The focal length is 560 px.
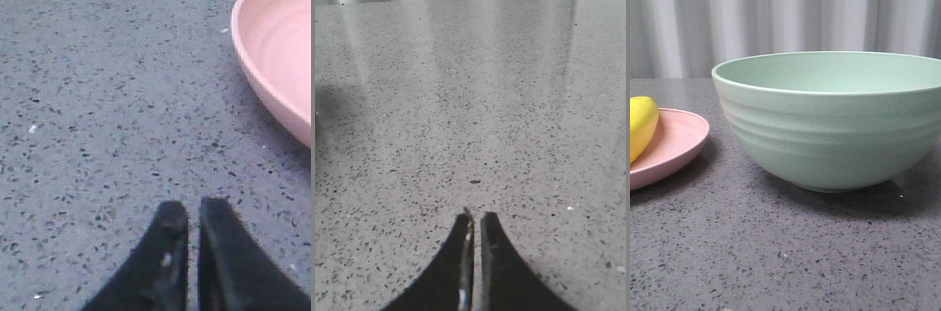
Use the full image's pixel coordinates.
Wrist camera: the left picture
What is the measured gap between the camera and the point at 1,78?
240 millimetres

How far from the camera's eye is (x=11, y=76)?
242mm

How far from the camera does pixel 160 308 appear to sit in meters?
0.08

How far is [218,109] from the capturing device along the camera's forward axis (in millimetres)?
230

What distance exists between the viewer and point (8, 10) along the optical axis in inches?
11.41

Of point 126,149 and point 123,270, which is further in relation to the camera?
point 126,149

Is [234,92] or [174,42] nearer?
[234,92]

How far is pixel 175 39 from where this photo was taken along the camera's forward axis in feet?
0.90

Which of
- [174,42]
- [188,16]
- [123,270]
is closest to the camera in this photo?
[123,270]

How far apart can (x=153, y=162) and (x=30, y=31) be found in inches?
4.38

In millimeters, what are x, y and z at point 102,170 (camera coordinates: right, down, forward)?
(-18, 5, 199)

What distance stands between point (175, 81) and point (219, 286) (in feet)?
0.54

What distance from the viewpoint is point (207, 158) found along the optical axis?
205mm

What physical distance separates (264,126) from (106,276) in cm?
9.3

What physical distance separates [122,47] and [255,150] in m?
0.09

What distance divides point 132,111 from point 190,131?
26 millimetres

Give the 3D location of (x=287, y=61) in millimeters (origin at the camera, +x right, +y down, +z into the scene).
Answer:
(60, -43, 253)

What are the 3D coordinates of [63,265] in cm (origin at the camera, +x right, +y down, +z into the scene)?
(-2.6, 3.1, 16.7)

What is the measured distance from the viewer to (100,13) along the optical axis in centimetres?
29.4

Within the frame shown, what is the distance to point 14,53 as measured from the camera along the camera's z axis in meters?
0.26

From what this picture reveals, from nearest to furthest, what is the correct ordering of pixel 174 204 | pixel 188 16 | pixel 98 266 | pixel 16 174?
pixel 174 204, pixel 98 266, pixel 16 174, pixel 188 16

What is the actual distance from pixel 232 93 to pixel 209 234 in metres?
0.15

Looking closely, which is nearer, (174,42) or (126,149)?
(126,149)
